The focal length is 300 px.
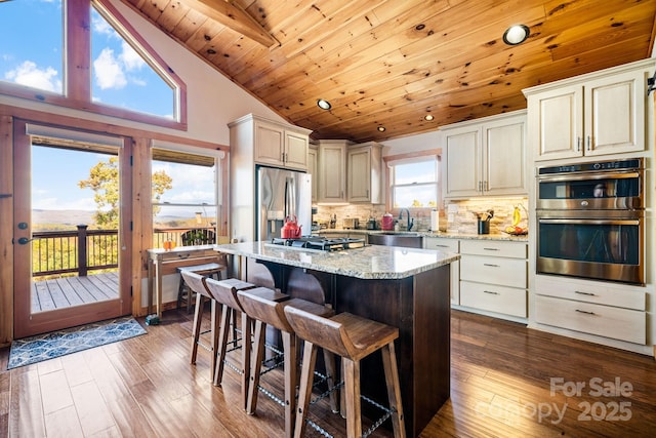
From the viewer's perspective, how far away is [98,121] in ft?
10.6

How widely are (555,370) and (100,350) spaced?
3736 millimetres

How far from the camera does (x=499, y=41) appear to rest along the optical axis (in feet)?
9.30

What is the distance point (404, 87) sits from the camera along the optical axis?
3723 millimetres

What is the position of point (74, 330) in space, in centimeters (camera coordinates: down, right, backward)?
(113, -257, -303)

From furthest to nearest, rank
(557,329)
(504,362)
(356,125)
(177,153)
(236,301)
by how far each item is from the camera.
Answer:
(356,125) → (177,153) → (557,329) → (504,362) → (236,301)

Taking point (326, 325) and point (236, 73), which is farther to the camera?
point (236, 73)

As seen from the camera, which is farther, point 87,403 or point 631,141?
point 631,141

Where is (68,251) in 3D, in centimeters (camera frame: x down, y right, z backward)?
(35, -279, -320)

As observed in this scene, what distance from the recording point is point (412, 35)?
2945 millimetres

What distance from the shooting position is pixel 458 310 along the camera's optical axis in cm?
373

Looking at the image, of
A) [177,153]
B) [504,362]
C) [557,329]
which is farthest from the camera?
[177,153]

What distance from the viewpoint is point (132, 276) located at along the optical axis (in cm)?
348

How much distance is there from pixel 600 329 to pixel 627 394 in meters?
0.86

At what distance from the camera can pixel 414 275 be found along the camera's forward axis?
157 centimetres

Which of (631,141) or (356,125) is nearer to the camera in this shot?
(631,141)

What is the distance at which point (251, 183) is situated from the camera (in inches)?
153

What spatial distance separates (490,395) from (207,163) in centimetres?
398

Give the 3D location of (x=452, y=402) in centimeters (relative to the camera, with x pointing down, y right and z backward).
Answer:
(118, 80, -192)

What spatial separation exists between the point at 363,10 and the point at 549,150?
2.27 m

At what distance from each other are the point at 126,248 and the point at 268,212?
1.67m

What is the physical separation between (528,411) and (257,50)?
425 centimetres

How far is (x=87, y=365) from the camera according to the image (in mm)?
2350
